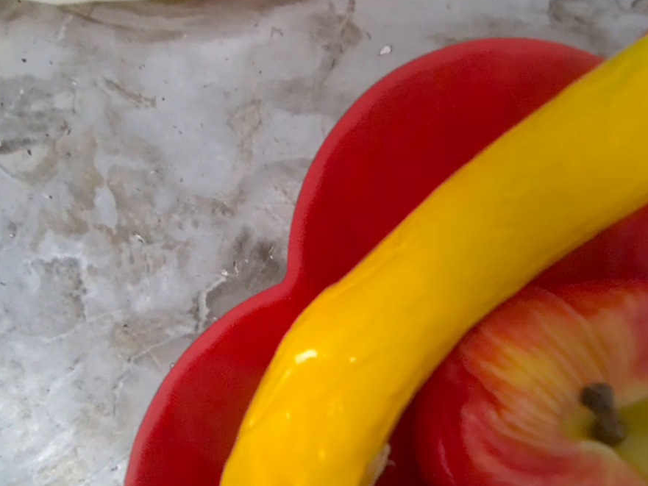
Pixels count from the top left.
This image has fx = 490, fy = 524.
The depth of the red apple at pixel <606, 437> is 94mm.
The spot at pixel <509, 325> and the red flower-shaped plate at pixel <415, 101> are 54mm apart.
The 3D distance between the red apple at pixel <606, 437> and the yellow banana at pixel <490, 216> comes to 44mm.
